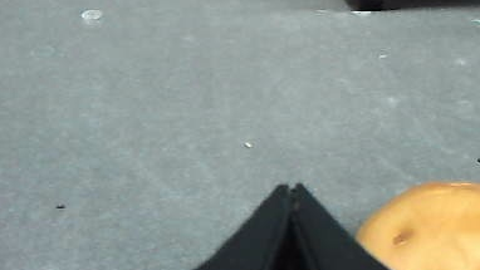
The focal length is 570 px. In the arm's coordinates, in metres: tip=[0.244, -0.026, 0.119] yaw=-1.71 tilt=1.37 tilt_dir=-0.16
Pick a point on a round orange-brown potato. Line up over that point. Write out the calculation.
Round orange-brown potato: pixel (476, 248)
Where the gripper would land: below the image
Gap right in the image ≈ 0.064 m
Gap up in the image ≈ 0.044 m
Image right, in the arm's axes = (cos(yaw), sin(yaw)) = (cos(-1.71), sin(-1.71)) = (-0.139, -0.990)
Image up, in the arm's axes = (-sin(yaw), cos(yaw)) = (0.990, -0.139)
Move = gap right * image right + gap up * image up = 0.064 * (-0.139, -0.990) + 0.044 * (0.990, -0.139) = (0.035, -0.069) m
Goal = tip + move = (0.244, -0.026) + (0.035, -0.069) = (0.279, -0.095) m
Length of the move = sqrt(0.035^2 + (-0.069)^2) = 0.077 m
Already lined up (within 0.02 m)? 0.077 >= 0.02, so no
